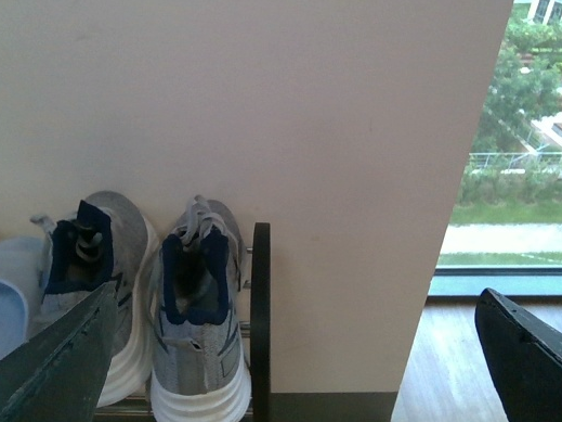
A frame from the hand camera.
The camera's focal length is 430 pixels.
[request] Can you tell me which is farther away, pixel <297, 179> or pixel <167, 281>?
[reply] pixel <297, 179>
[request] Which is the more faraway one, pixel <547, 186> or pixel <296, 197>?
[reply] pixel <547, 186>
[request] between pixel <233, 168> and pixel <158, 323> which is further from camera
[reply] pixel <233, 168>
